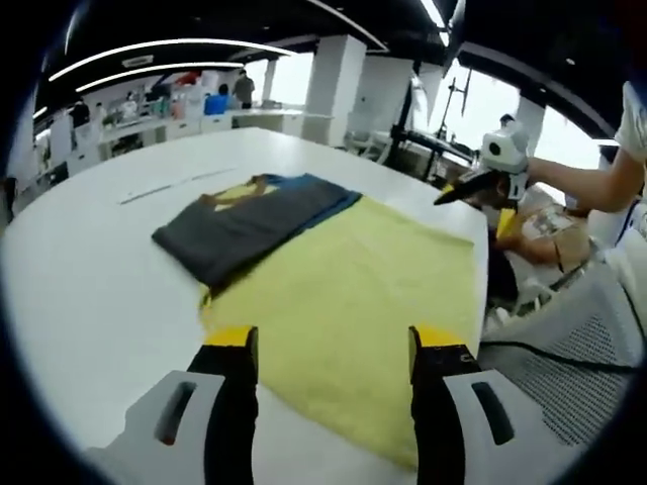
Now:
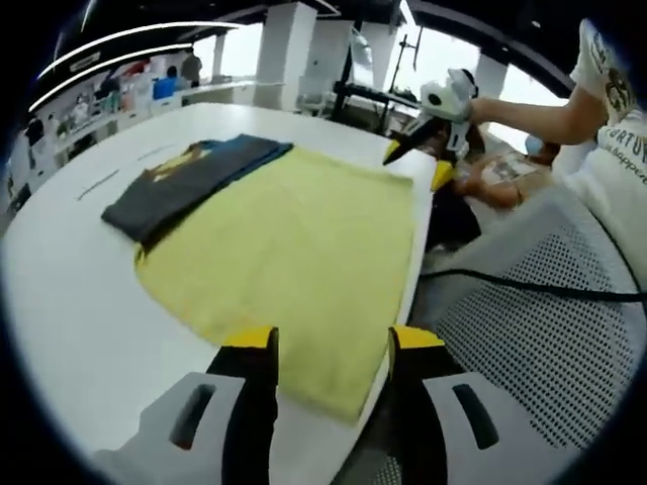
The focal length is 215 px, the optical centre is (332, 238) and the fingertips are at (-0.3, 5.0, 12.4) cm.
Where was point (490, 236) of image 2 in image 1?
[544, 312]
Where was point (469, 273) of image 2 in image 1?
[523, 345]
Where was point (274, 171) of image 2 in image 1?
[345, 221]
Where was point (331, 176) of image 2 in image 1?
[400, 233]
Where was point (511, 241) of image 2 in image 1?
[558, 319]
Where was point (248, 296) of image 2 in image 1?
[333, 361]
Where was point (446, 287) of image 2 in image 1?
[501, 355]
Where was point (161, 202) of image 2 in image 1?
[229, 240]
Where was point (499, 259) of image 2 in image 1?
[547, 334]
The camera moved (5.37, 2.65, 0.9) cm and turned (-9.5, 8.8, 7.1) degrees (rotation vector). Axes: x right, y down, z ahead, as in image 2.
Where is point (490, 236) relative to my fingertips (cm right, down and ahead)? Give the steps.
Match in image 1: (544, 312)
Lens distortion: too large to triangulate
Depth ≈ 15.9 cm
Right of the camera ≈ 14.6 cm
Down from the camera ≈ -0.2 cm
From the fingertips = (right, down, depth) − fingertips = (14.6, -0.2, 15.9) − (-0.3, 5.0, 12.4) = (14.9, -5.2, 3.5) cm
Between the fingers? no
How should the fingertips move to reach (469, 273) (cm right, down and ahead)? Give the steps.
Match in image 1: (523, 345)
Lens distortion: too large to triangulate
Depth ≈ 15.0 cm
Right of the camera ≈ 11.3 cm
Down from the camera ≈ 2.8 cm
From the fingertips = (right, down, depth) − fingertips = (11.3, 2.8, 15.0) − (-0.3, 5.0, 12.4) = (11.6, -2.2, 2.6) cm
Between the fingers? no
